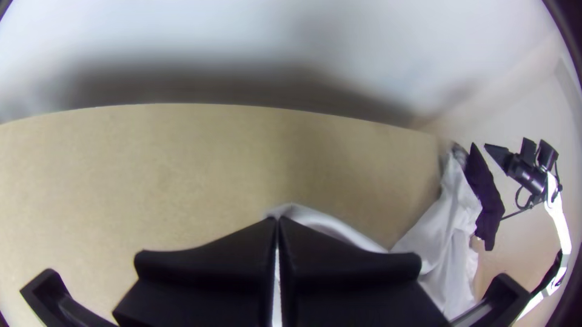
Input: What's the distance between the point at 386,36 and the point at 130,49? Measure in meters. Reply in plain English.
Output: Best guess: 0.490 m.
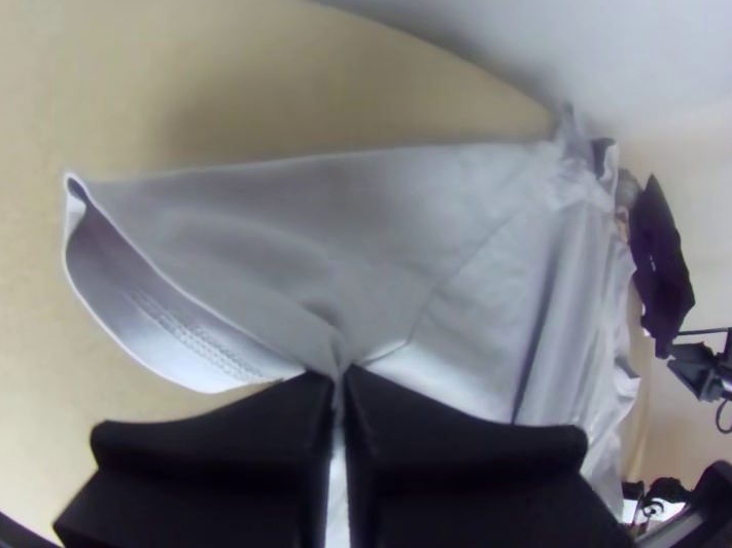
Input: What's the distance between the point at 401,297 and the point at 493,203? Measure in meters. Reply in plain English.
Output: Best guess: 0.119 m.
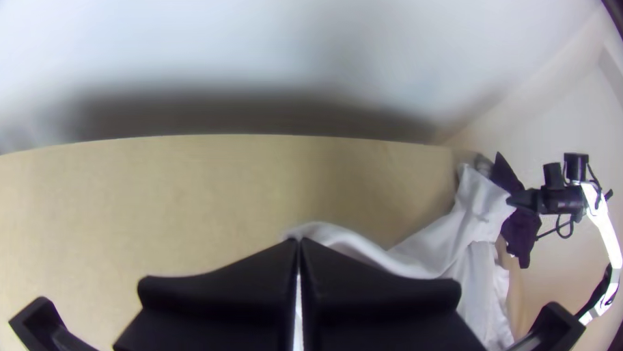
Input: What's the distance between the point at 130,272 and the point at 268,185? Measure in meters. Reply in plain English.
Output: Best guess: 0.163 m.
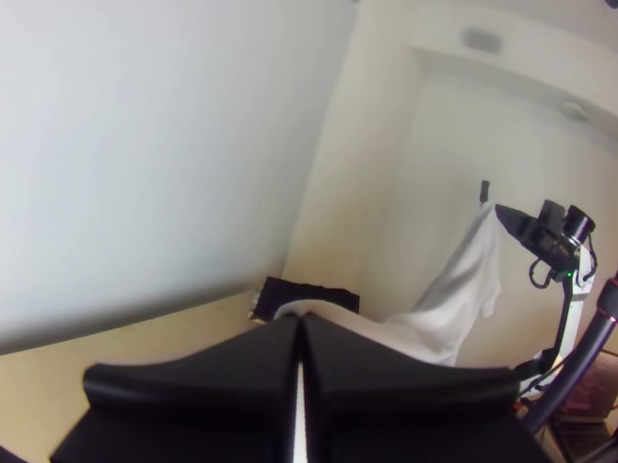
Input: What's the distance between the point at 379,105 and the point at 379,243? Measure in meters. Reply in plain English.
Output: Best guess: 0.914 m.
